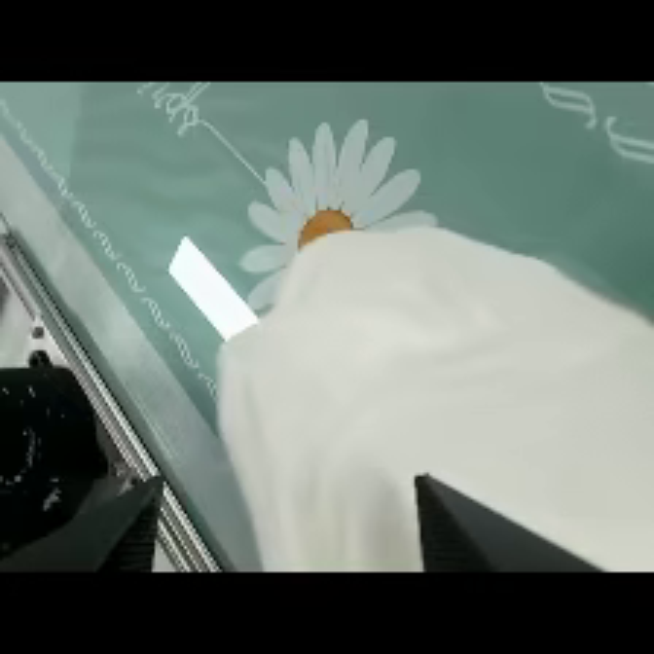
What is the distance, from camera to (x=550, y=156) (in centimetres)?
25.5

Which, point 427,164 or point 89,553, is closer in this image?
point 89,553

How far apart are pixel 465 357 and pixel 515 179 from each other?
73 mm

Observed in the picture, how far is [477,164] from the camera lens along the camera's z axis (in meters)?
0.275

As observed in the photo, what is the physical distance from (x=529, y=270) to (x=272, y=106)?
16.6 cm

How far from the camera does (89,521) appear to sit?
0.157 metres

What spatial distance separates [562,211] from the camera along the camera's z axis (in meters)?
0.253

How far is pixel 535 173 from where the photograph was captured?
0.259 metres

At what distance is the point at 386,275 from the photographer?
29.3 centimetres

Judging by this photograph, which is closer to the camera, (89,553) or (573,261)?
(89,553)

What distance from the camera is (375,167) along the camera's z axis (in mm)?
309

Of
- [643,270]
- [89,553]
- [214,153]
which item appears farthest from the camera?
[214,153]

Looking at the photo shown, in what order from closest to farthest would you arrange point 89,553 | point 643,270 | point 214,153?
point 89,553 < point 643,270 < point 214,153

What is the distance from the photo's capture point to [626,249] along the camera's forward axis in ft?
0.782

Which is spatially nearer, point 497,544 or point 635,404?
point 497,544

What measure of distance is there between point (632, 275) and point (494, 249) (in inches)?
2.06

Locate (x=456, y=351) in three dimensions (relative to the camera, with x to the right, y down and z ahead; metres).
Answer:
(0.069, -0.005, 0.269)

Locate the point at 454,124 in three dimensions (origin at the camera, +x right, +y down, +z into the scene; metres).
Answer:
(0.071, -0.101, 0.282)

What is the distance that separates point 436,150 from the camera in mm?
288

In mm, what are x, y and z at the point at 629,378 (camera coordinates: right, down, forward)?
(123, 5, 238)

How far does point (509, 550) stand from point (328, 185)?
8.95 inches

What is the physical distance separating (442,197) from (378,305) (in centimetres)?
5.4

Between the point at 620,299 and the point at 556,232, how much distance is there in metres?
0.035
